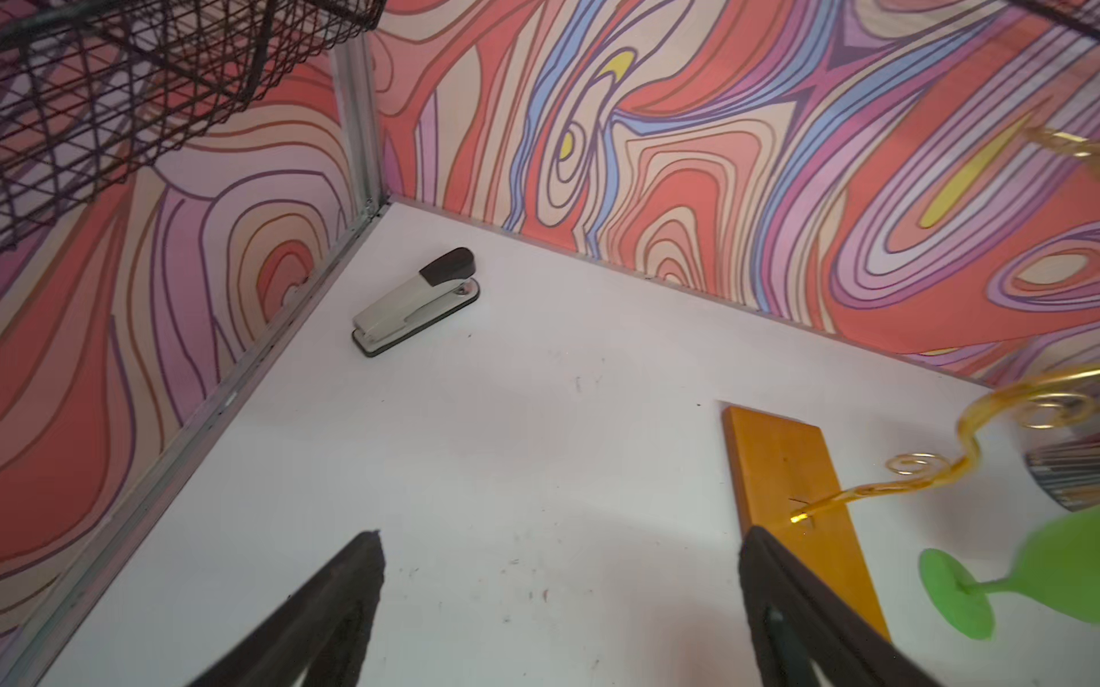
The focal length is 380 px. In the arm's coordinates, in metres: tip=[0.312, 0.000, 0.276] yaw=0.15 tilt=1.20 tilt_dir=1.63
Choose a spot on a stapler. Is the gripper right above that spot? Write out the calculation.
Stapler: at (441, 289)
Going straight down, the gripper lands at: (466, 654)
Offset right in the image ~ -0.074 m
Offset up in the image ~ 0.305 m
Image right, in the arm's axes = (cos(yaw), sin(yaw)) = (cos(0.15), sin(0.15)) = (0.989, 0.149)
Image up, in the arm's axes = (-sin(yaw), cos(yaw)) = (-0.149, 0.989)
Move = offset right * image right + offset up * image up = -0.074 * (0.989, 0.149) + 0.305 * (-0.149, 0.989) = (-0.119, 0.291) m
Target = tip + move = (0.312, 0.000) + (-0.119, 0.291) = (0.193, 0.291) m
Distance to move = sqrt((-0.119)**2 + 0.291**2) = 0.314 m
Lined up (within 0.02 m)? 0.314 >= 0.02, so no
